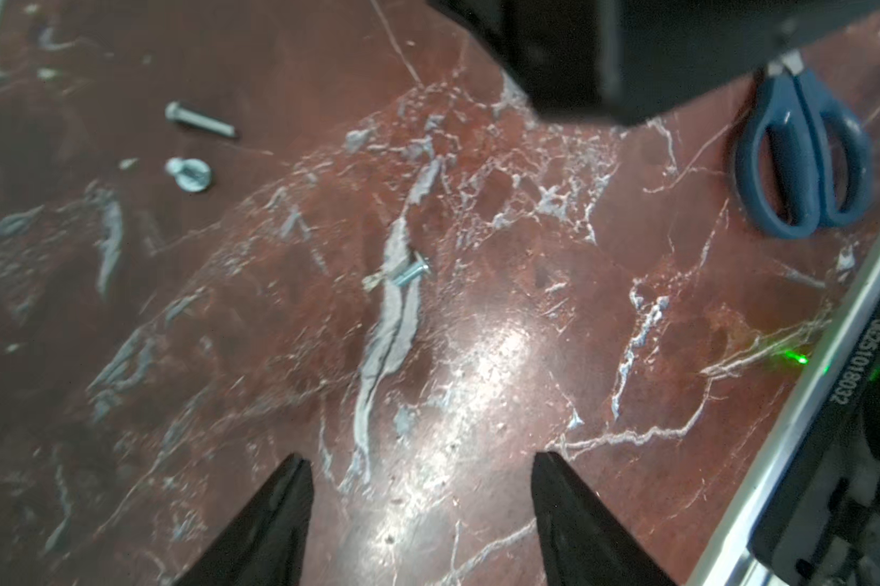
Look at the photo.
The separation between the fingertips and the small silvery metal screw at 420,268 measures 7.4 centimeters.
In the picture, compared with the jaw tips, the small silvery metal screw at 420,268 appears higher.
